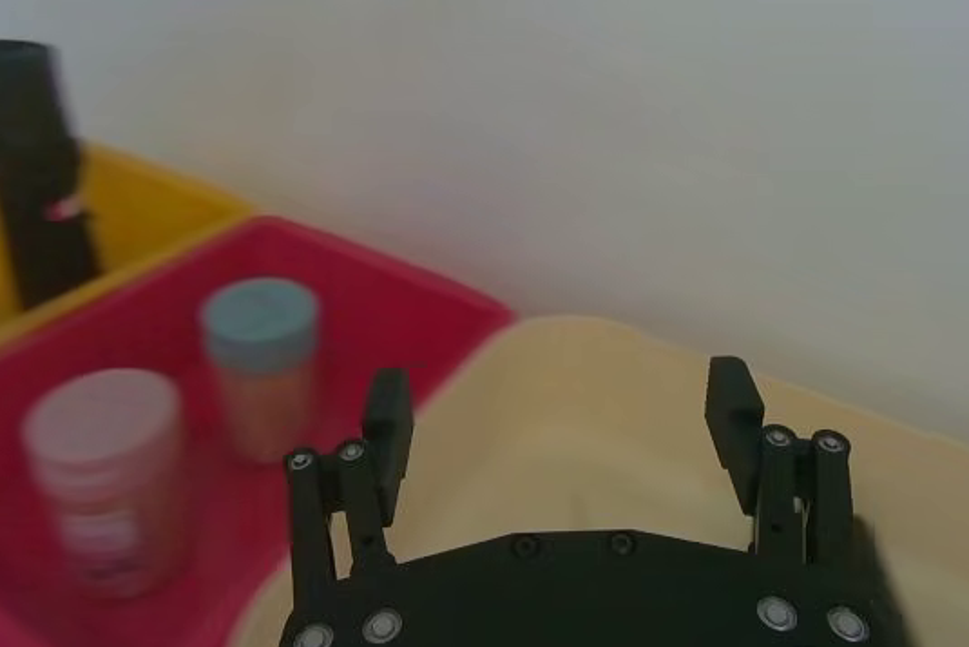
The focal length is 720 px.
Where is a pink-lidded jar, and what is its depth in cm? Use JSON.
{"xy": [104, 432], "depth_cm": 25.8}
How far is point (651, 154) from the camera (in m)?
0.383
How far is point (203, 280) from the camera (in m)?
0.392
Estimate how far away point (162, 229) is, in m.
0.472
